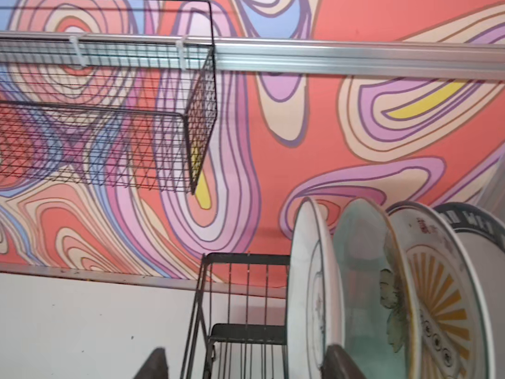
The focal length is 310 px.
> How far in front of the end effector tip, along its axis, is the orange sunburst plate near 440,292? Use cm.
approx. 13.6 cm
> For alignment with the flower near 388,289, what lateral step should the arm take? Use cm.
right: 11.3 cm
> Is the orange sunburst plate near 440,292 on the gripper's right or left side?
right
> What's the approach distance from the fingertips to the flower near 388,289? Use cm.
approx. 13.3 cm
